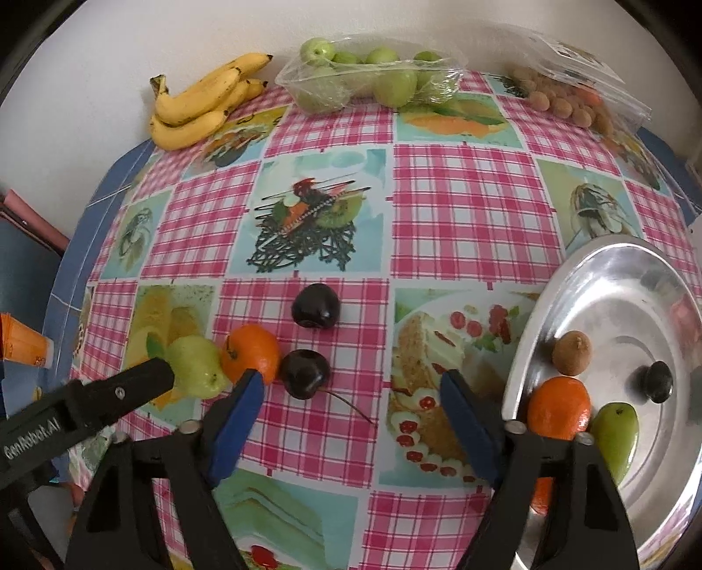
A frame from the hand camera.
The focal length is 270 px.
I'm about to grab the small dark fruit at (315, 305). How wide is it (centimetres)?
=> 2.6
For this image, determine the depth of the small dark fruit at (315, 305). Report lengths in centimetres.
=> 14.1
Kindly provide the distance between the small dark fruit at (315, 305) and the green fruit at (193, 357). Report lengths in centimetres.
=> 7.6
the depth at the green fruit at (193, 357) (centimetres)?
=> 13.0
